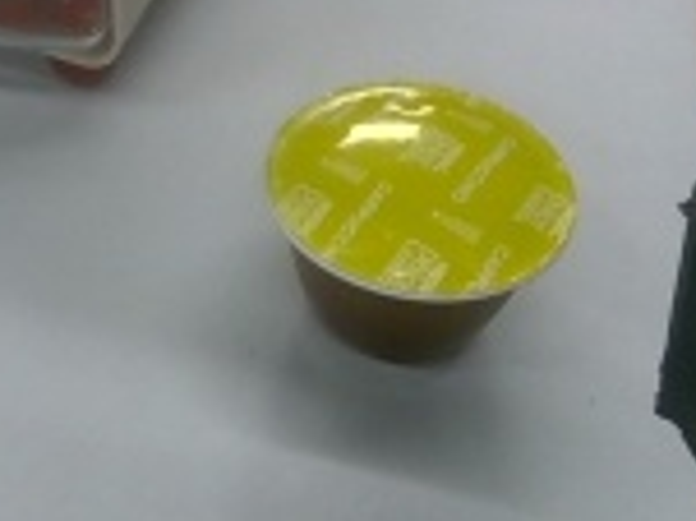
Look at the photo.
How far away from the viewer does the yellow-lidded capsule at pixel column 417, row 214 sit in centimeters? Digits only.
17.1
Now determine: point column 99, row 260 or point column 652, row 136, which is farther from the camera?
point column 652, row 136
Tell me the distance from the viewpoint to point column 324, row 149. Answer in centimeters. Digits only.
18.0
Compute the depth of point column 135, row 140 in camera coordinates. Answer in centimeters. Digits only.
22.8
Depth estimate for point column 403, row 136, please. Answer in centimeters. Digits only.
18.3
